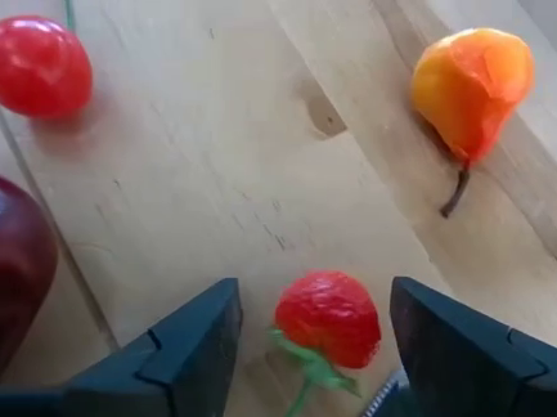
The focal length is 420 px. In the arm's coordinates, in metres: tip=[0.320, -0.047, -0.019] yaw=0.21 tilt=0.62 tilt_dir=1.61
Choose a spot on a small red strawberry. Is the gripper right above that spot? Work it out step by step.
Small red strawberry: pixel (327, 317)
Going straight down, the gripper lands at: (324, 302)
Gap right in the image ≈ -0.002 m
Gap up in the image ≈ -0.005 m
Image right, in the arm's axes = (cos(yaw), sin(yaw)) = (cos(0.21), sin(0.21)) = (0.978, 0.208)
Image up, in the arm's axes = (-sin(yaw), cos(yaw)) = (-0.208, 0.978)
Move = gap right · image right + gap up · image up = -0.002 · (0.978, 0.208) + (-0.005) · (-0.208, 0.978) = (-0.001, -0.005) m
New position = tip + move = (0.320, -0.047) + (-0.001, -0.005) = (0.319, -0.052) m
Distance to move = √((-0.001)² + (-0.005)²) = 0.005 m
Lined up (within 0.02 m)? 0.005 < 0.02, so yes
